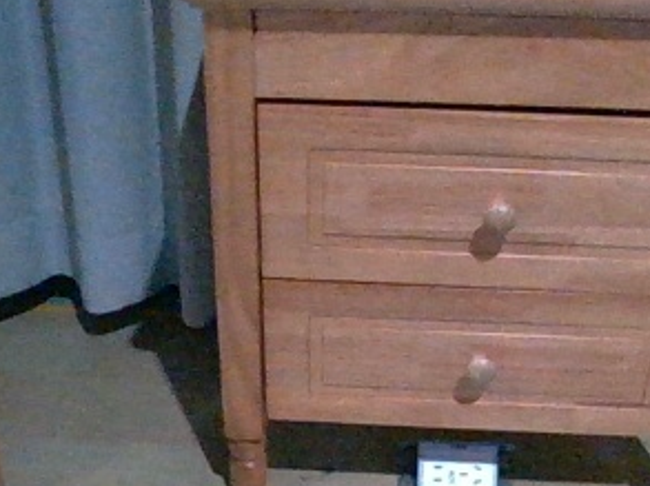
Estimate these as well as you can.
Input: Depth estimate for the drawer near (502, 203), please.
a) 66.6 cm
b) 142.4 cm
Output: a
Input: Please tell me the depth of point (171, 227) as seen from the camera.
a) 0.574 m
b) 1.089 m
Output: b
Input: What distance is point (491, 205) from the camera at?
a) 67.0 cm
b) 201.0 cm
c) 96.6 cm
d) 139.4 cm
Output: a
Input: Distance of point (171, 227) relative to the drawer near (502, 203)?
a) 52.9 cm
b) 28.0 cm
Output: a
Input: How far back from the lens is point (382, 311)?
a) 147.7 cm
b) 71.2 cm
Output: b
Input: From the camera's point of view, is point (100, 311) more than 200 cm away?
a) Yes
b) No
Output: b
